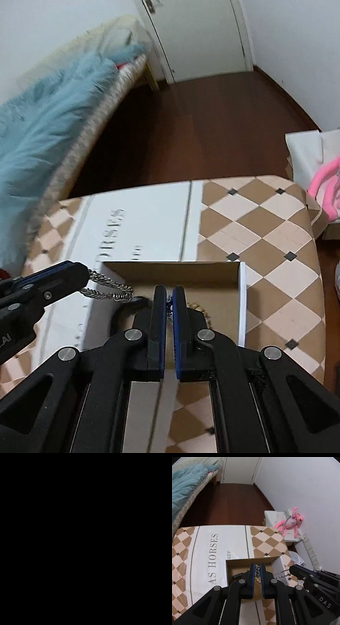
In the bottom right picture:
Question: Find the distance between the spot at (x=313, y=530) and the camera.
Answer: 64.3 cm.

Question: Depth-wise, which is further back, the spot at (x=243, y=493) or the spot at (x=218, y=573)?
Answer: The spot at (x=243, y=493).

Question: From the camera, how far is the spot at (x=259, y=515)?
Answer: 121.3 cm.

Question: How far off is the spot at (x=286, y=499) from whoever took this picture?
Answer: 93.8 cm.

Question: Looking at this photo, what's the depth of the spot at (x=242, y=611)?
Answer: 18.6 cm.

